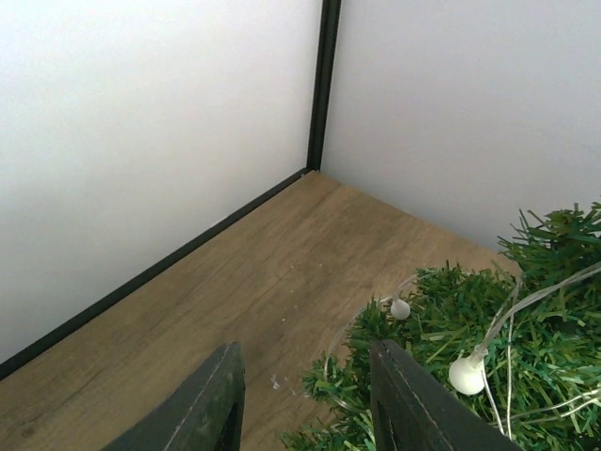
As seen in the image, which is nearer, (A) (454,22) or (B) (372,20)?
(A) (454,22)

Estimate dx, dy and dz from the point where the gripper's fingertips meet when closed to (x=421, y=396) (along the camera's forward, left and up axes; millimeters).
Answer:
(-32, -19, 6)

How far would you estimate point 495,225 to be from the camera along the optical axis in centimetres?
79.5

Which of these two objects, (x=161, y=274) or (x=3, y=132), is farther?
(x=161, y=274)

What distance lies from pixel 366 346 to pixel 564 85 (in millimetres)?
618

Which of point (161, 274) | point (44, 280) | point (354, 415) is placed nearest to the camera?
point (354, 415)

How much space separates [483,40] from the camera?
64.7 centimetres

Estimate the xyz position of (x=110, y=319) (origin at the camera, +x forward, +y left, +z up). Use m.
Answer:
(0.572, 0.304, -0.143)

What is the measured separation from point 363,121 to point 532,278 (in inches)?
29.50

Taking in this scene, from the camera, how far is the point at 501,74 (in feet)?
2.147

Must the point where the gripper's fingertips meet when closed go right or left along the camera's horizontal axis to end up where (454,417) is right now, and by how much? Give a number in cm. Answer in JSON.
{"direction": "right", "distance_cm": 2.3}

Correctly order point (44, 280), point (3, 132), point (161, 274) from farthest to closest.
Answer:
1. point (161, 274)
2. point (44, 280)
3. point (3, 132)

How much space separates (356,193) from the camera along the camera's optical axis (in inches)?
34.90

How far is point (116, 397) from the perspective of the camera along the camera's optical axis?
482mm

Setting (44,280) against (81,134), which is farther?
(44,280)

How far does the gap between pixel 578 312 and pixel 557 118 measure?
2.026 ft

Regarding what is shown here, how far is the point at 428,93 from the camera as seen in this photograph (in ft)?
2.450

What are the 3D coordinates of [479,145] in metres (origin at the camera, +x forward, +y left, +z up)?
(0.735, -0.352, 0.168)

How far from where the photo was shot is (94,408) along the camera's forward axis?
47.0cm

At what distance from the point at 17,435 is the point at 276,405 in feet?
1.028

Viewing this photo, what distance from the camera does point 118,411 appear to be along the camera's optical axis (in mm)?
470

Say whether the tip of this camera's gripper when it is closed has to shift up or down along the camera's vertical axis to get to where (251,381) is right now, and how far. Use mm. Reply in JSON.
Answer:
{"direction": "down", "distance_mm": 180}

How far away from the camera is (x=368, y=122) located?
0.861m

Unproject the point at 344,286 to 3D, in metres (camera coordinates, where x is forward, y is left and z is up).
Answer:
(0.659, -0.071, -0.102)

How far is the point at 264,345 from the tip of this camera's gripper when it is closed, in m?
0.488

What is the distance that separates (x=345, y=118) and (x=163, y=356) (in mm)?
654

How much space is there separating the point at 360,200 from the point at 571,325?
2.319 feet
